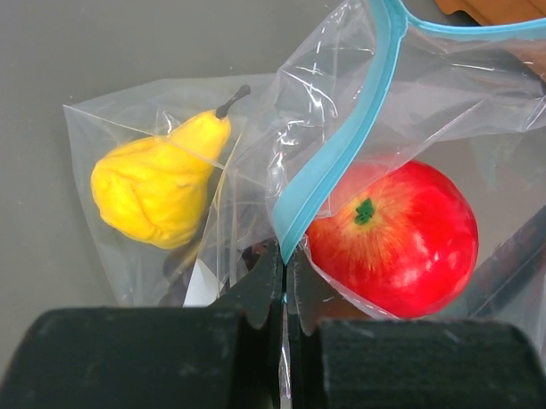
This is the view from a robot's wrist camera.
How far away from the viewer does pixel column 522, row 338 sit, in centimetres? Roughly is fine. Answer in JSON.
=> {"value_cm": 3}
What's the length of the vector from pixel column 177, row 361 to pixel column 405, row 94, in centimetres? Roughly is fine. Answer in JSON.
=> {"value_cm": 30}
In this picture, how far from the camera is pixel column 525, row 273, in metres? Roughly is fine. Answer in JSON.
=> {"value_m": 0.31}
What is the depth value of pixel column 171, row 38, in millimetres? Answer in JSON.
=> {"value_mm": 247}
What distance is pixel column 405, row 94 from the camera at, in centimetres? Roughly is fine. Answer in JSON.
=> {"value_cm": 29}
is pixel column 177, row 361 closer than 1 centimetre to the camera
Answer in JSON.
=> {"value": false}
